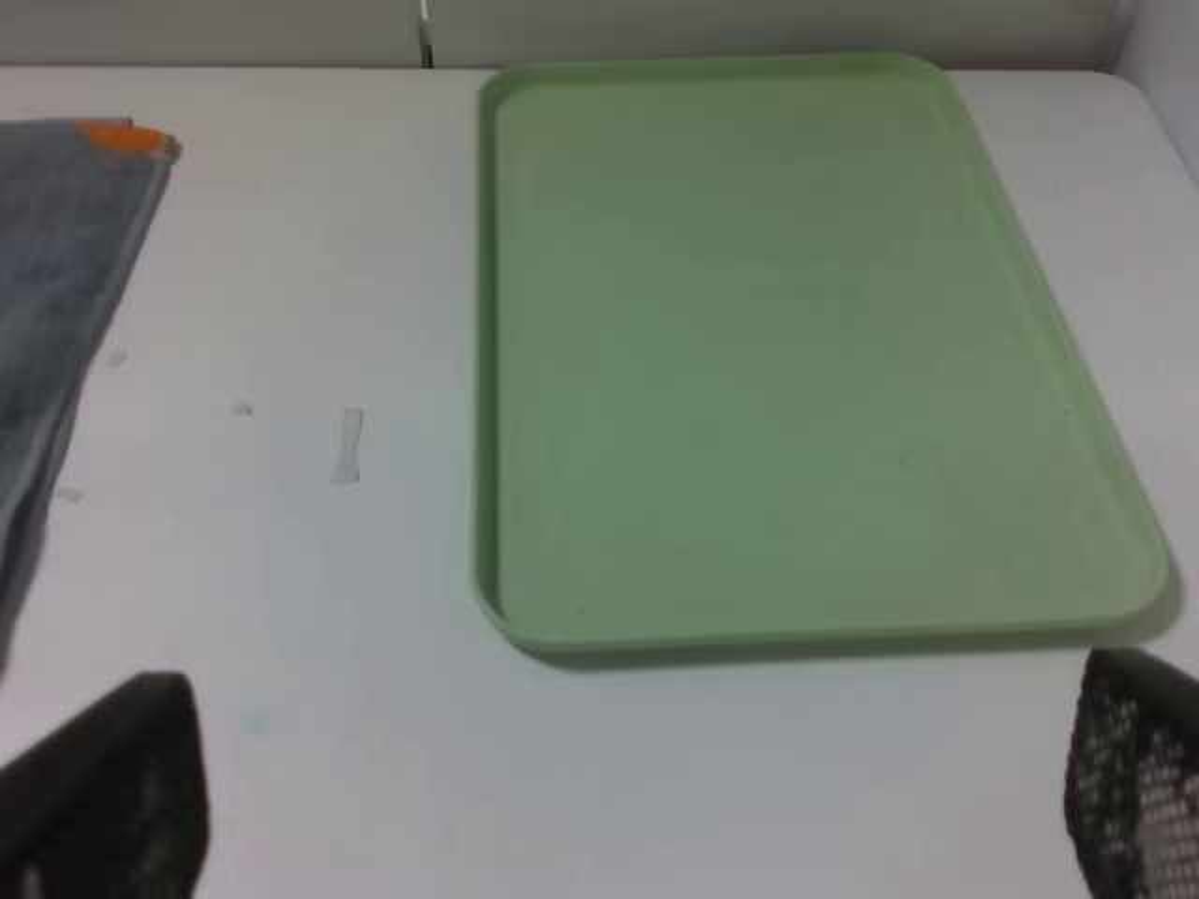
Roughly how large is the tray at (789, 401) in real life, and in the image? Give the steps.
Actual size ≈ 26.5 cm
Edges: (480, 363), (1068, 336)
Apparent size = √((1068 − 480)² + (363 − 336)²) = 589 px
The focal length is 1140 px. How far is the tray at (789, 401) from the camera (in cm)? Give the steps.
Distance = focal length × actual size / apparent size = 1140 × 26.5 / 589 = 51.3 cm
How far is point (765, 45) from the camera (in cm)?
65.1
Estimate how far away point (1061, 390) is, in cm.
50.4
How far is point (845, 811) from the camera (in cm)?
38.5
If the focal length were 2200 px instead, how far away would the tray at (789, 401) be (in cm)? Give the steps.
Distance = focal length × actual size / apparent size = 2200 × 26.5 / 589 = 99.0 cm
